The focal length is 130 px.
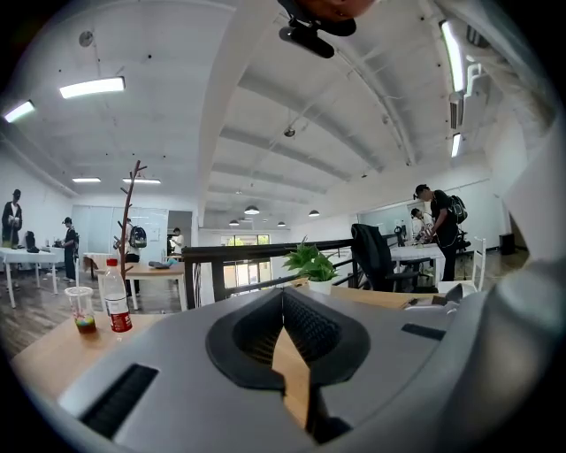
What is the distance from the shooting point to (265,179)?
488.5 cm

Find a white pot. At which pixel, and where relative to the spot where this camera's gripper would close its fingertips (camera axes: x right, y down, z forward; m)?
(321,287), offset (0.155, 0.205, 0.402)

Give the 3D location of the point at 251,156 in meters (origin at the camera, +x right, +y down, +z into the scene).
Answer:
(-0.934, -2.107, 3.764)

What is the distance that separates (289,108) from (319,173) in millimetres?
3230

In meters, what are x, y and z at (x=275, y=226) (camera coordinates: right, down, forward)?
(-0.337, 0.100, 6.662)

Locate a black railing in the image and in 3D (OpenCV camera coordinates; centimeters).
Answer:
(231, 251), at (-27.2, 14.3, 68.0)

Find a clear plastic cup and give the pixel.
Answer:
[81, 310]

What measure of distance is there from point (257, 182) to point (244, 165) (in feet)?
3.447

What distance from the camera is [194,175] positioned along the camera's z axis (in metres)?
4.139

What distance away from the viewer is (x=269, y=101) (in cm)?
205.3

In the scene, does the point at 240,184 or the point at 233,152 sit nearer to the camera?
the point at 233,152

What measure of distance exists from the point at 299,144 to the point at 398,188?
13.094ft

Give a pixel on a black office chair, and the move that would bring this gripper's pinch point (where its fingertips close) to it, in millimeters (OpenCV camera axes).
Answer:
[374, 256], offset (839, 234, 957)

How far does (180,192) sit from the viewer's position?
404.1 cm

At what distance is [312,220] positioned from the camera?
6534 mm

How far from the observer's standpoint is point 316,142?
3.336 metres

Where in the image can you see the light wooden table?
[53, 354]

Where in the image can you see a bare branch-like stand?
(128, 204)

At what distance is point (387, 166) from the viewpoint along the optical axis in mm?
4105

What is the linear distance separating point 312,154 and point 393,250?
3493mm

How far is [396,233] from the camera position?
2.288 metres

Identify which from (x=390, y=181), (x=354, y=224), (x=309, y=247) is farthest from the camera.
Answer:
(x=390, y=181)

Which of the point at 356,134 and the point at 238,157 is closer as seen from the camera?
the point at 356,134
